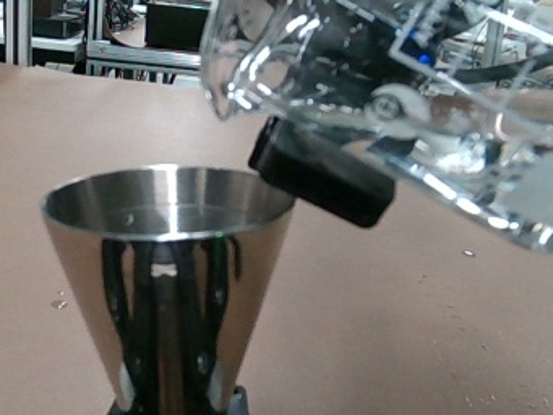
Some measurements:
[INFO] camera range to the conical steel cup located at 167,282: 0.109 m.
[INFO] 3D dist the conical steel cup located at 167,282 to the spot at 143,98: 1.019 m.
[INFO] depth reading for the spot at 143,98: 1.085 m.
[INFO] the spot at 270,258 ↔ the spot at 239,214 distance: 0.018 m.
